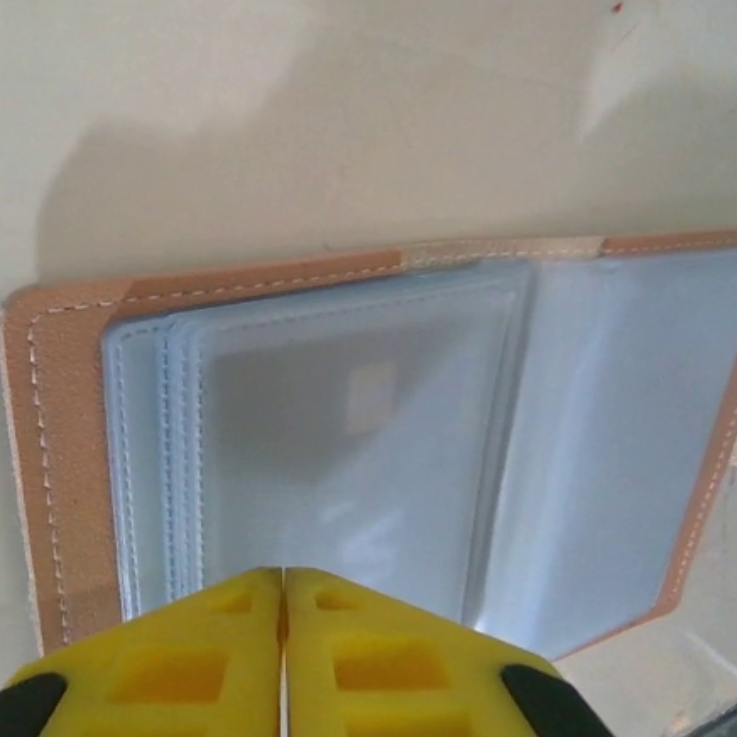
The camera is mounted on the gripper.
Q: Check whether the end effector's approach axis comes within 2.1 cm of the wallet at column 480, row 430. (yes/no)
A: no
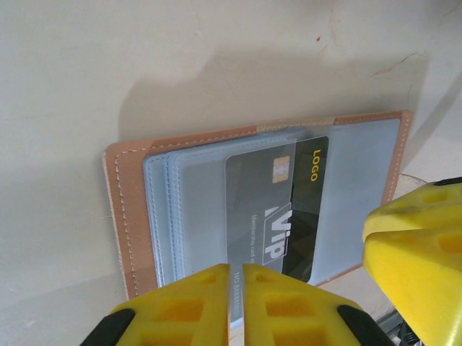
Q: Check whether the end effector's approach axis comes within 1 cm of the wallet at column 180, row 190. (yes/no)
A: no
